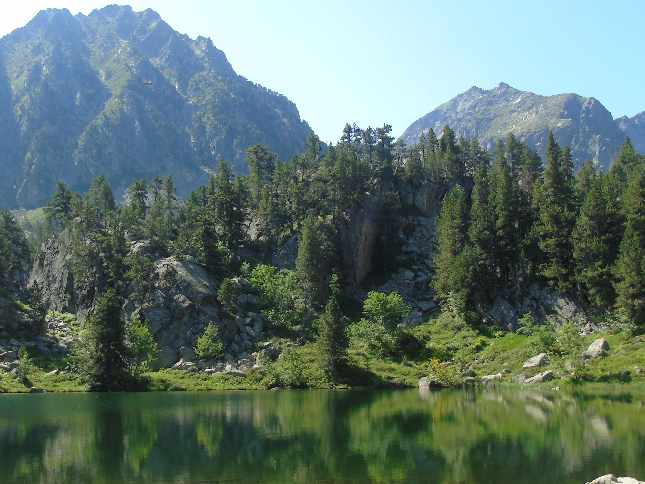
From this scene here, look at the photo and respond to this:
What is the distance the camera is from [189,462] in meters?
26.8

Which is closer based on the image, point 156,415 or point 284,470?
point 284,470

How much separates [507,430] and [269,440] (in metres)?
14.8

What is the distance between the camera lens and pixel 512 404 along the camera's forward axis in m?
57.7

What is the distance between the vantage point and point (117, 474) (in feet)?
77.5

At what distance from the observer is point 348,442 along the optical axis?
1316 inches

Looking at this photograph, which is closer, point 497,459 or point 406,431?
point 497,459

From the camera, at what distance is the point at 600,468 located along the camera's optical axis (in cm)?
2393

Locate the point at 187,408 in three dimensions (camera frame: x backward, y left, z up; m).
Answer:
(-63.43, 14.95, -18.36)

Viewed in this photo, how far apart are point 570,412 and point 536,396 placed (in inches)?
817

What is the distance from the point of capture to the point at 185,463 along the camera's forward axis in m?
26.6

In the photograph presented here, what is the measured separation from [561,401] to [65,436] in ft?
150

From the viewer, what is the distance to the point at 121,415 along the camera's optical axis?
54.2 meters

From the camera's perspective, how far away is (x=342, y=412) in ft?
182

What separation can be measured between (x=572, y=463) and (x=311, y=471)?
11183 mm

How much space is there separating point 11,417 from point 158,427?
1714 centimetres

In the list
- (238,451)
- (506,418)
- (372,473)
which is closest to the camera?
(372,473)

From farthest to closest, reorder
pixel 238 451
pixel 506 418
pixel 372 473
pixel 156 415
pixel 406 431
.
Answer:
pixel 156 415 → pixel 506 418 → pixel 406 431 → pixel 238 451 → pixel 372 473

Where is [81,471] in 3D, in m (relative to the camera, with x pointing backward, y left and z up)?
(-24.39, 10.47, -9.93)

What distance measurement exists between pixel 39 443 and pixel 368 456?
1968 centimetres

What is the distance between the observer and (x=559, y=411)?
48719 mm

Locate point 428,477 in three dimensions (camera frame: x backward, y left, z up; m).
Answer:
(-22.43, -4.03, -9.07)

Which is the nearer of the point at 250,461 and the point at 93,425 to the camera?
the point at 250,461
